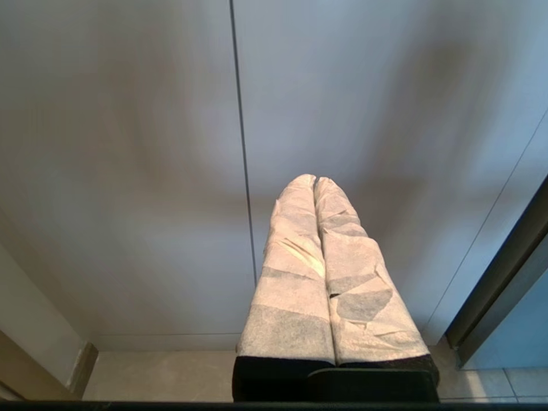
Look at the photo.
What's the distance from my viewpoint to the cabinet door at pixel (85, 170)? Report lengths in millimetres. 595 millimetres
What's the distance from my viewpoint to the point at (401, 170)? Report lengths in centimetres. 61.7 centimetres
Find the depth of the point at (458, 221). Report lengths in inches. 27.9 inches
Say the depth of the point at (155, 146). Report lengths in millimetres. 569 millimetres
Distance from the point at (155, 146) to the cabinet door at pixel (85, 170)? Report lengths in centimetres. 12.8 centimetres
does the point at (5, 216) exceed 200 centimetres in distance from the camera no
